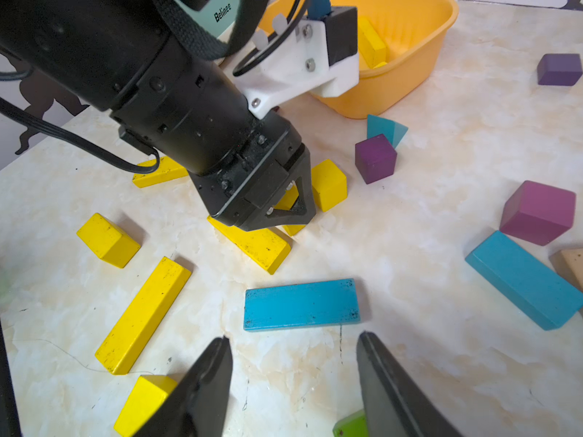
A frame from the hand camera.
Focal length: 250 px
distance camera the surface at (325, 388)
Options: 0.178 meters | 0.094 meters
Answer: 0.178 meters
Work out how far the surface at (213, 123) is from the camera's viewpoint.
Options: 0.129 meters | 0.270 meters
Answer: 0.129 meters
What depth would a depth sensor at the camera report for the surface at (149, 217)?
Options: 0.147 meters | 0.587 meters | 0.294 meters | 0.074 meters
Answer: 0.294 meters
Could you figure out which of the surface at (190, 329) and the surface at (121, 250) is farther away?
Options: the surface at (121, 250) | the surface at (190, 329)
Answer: the surface at (121, 250)
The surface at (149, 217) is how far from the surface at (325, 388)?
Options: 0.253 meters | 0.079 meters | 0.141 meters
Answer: 0.253 meters
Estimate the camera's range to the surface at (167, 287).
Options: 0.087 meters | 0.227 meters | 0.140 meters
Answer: 0.227 meters
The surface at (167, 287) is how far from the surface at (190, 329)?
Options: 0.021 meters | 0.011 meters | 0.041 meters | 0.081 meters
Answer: 0.041 meters
